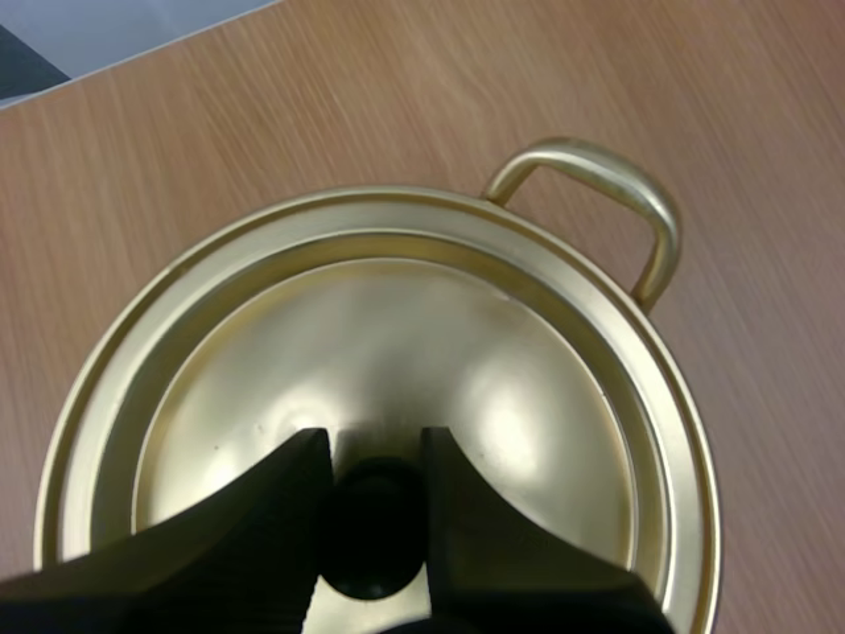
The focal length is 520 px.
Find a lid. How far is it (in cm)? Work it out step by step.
Location: (374, 316)
Endpoints: (109, 332), (688, 392)
Size in the image = √((688 - 109)² + (392 - 332)²) = 582 px
Actual size ≈ 15.4 cm
Distance from the camera = focal length · actual size / size in the image = 520 · 15.4 / 582 = 13.8 cm
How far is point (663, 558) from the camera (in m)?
0.13
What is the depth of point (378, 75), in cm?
23.2
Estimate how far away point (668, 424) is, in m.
0.13
